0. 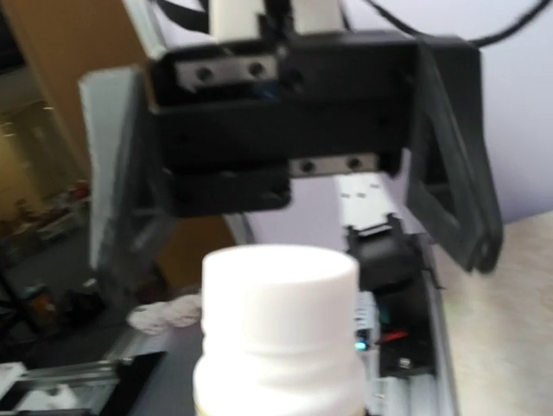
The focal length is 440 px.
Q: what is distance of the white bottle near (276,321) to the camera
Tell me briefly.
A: Depth: 6.8 cm.
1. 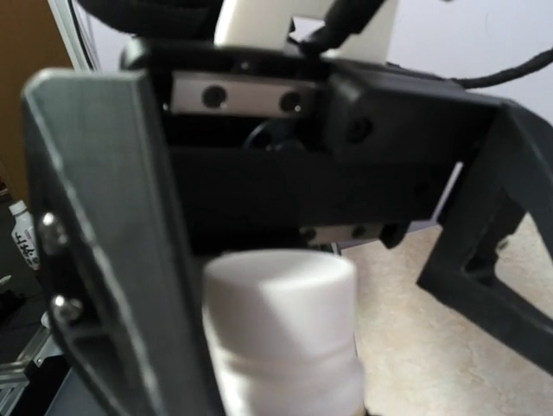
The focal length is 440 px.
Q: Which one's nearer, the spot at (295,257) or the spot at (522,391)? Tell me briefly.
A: The spot at (295,257).
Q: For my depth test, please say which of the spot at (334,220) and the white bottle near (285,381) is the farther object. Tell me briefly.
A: The spot at (334,220), it's more distant.
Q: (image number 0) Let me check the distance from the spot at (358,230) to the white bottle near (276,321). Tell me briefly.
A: Roughly 42.6 cm.
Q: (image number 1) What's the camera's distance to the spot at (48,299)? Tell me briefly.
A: 8.7 cm, roughly.
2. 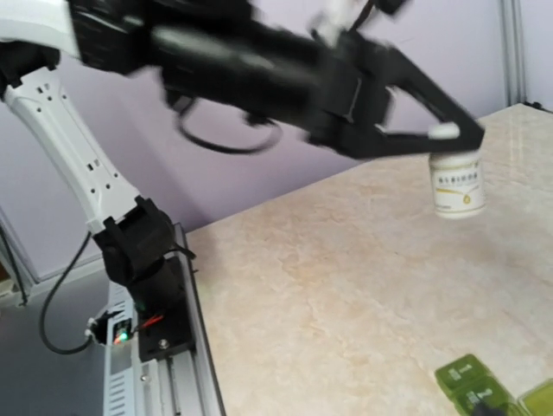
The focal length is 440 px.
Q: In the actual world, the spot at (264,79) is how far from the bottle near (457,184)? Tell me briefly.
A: Around 13.8 cm.
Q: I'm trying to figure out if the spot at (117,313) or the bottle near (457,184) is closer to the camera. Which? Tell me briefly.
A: It looks like the bottle near (457,184) is nearer.
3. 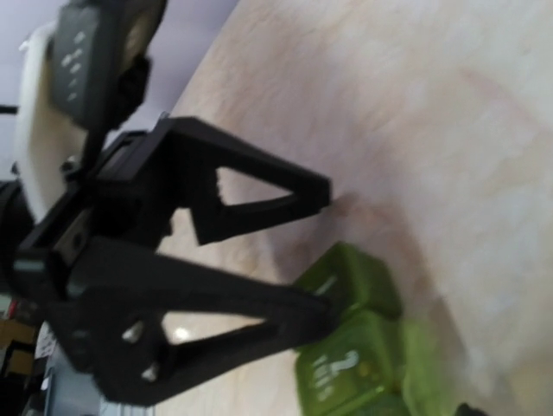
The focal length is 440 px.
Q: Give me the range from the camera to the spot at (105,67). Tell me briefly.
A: 12.2 cm, roughly.
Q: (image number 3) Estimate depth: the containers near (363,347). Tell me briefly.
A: Close to 12.9 cm.
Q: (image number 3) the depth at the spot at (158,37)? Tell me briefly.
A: Roughly 57.5 cm.
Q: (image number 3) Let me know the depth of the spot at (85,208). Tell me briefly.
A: It's 15.8 cm away.
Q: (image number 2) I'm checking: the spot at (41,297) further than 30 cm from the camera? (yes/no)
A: Yes.
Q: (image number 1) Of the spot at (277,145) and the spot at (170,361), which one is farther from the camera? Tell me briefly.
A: The spot at (277,145) is farther.
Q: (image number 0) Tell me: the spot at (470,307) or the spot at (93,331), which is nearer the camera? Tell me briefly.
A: That would be the spot at (470,307).
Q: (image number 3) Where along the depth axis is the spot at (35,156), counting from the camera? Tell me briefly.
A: Estimated at 13.9 cm.
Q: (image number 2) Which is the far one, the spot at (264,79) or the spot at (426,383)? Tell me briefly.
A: The spot at (426,383), by depth.
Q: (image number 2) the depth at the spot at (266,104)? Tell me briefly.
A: Maybe 26.8 cm.
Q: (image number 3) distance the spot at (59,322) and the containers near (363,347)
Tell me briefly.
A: ~10.4 cm
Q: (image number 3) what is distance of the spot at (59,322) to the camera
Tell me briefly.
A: I'd say 14.4 cm.
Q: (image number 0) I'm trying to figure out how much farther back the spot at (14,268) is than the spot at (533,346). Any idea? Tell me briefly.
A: Estimated 348.6 cm.
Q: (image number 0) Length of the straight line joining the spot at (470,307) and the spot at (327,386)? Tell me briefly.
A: ~51.9 cm
